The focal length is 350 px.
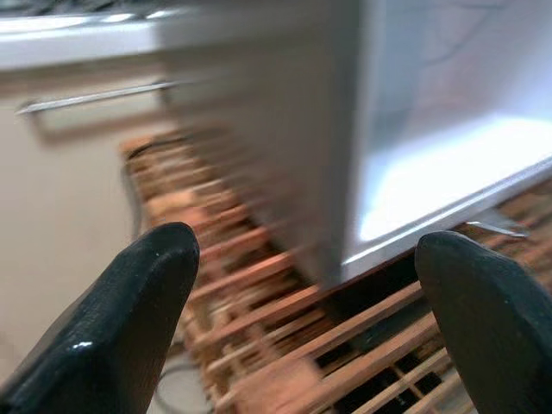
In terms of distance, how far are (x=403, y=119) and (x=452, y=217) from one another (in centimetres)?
20.5

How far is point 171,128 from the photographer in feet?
1.912

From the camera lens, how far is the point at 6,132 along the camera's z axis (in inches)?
18.90

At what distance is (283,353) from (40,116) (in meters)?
0.474

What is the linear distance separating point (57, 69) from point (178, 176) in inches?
8.77

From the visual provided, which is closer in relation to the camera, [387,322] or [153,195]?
[387,322]

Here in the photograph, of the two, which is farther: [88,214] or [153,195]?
[88,214]

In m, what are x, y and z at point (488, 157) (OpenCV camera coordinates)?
(0.233, -0.055, 0.390)

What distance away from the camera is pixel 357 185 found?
8.63 inches

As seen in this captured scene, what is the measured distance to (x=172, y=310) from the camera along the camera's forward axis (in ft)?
0.269

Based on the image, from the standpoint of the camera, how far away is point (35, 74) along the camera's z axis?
466mm

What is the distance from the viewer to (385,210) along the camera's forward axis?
0.308 m

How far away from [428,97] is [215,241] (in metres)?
0.378

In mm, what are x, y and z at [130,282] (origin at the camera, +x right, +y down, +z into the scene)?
(-28, 14, 66)

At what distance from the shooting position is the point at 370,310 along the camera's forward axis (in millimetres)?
269

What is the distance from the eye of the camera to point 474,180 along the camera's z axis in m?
0.351

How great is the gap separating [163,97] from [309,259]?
413 millimetres

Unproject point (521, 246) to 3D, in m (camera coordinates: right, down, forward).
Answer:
(0.226, 0.037, 0.328)

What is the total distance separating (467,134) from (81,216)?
1.973 feet

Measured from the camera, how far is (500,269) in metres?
0.071

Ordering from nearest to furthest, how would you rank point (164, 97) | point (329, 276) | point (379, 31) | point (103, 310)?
point (103, 310)
point (379, 31)
point (329, 276)
point (164, 97)

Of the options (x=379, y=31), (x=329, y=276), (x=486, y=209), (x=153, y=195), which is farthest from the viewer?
(x=153, y=195)

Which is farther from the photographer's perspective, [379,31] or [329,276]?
[329,276]
